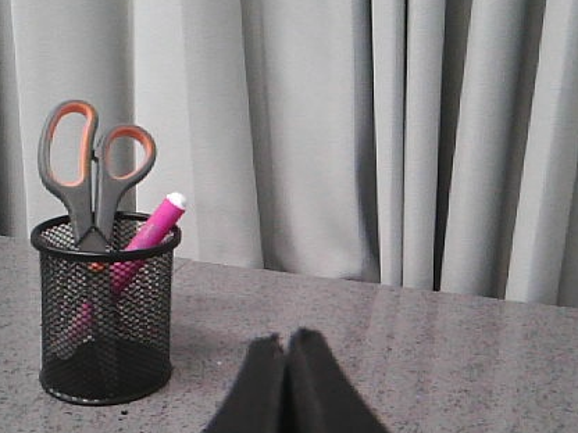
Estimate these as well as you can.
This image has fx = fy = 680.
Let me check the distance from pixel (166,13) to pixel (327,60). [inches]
Somewhere around 6.0in.
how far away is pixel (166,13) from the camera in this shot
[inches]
The depth is 24.0in.
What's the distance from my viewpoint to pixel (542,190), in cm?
Depth: 60.3cm.
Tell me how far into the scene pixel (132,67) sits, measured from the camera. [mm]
I'd say 676mm.
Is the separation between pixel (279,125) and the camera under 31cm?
no
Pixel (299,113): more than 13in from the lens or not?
yes
